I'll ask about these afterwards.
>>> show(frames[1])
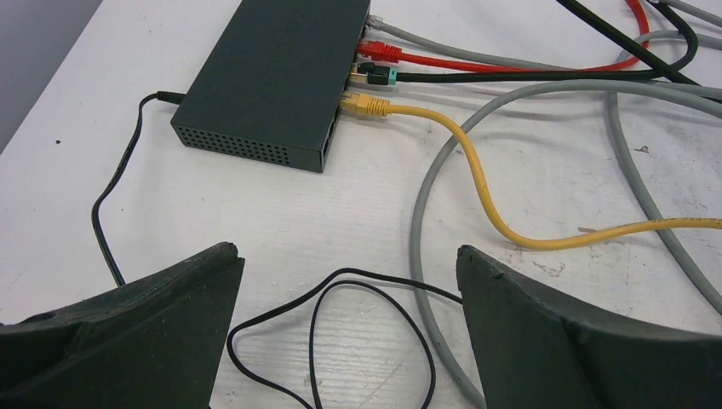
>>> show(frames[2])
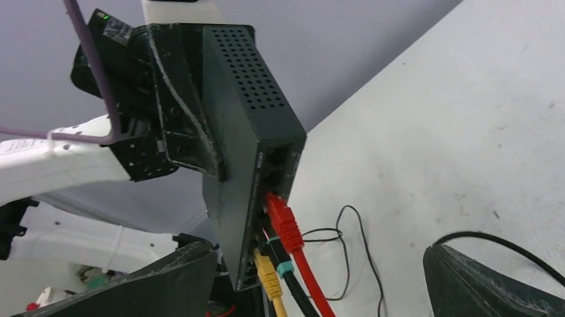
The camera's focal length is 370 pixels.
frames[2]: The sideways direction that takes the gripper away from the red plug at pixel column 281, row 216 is right.
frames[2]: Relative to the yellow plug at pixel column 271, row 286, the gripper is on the right.
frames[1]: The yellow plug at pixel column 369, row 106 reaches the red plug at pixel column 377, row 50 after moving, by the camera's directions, 0.7 centimeters to the right, 5.0 centimeters up and 2.7 centimeters forward.
